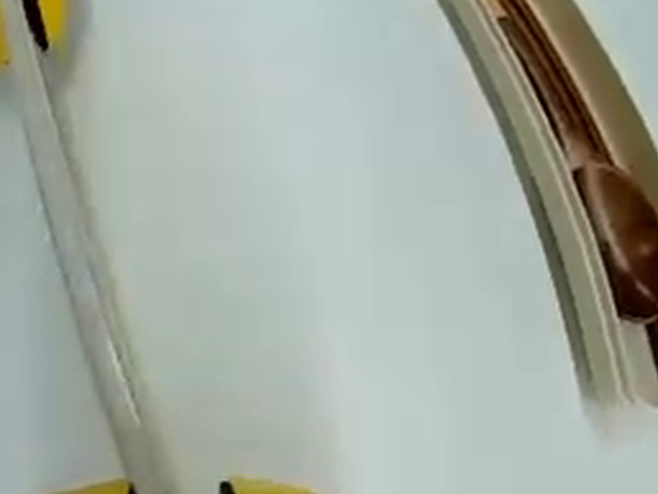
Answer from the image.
What depth would a depth sensor at the camera report for the brown wooden spoon at pixel (625, 234) (cm)? Answer in JSON.

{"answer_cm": 16.9}

How far into the scene is the surface at (410, 83), counting from the camera (cm)? Answer in JSON.

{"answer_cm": 20.3}

whether the surface at (518, 441) is farther from the viewer than the surface at (272, 165)
Answer in JSON.

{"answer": false}

The surface at (615, 229) and the surface at (75, 39): how much farther off is the second one (cm)? Answer in JSON.

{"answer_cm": 3.0}

Estimate the camera's range to the surface at (620, 387). Give it in cm. Answer in JSON.

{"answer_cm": 14.7}

How much distance separates the camera from the surface at (523, 282) (cm)? Answer in JSON.

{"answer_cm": 17.7}

